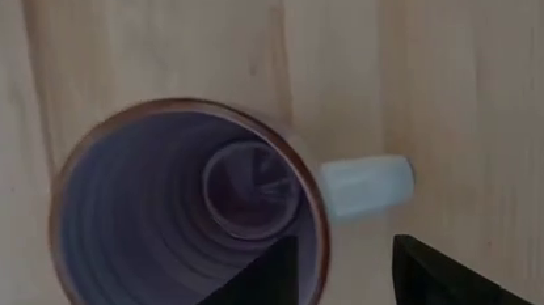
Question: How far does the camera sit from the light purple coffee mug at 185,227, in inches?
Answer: 8 inches.

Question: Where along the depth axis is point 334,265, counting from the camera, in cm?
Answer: 22 centimetres.

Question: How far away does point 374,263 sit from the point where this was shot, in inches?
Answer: 9 inches.

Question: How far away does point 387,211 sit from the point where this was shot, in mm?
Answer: 217 millimetres.

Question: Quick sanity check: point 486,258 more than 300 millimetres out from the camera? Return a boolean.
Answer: False

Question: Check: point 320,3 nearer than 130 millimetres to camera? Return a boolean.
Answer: False

